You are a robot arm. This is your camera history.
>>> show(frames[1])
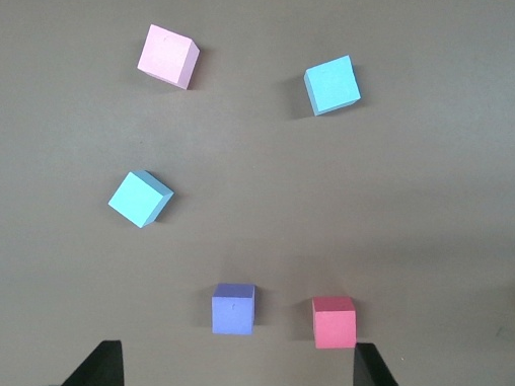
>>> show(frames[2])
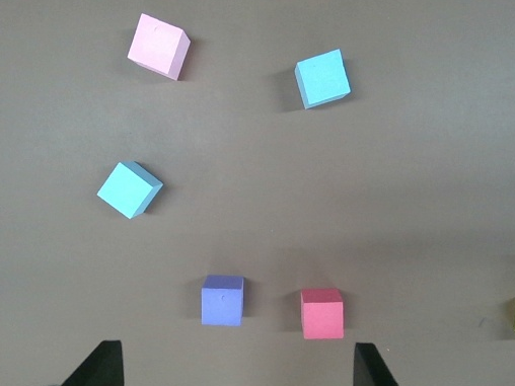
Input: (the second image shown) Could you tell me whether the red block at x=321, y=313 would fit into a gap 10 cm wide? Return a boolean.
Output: True
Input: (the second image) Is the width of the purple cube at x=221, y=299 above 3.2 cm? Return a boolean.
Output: True
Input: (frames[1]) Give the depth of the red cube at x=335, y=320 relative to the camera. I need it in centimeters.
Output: 58.5
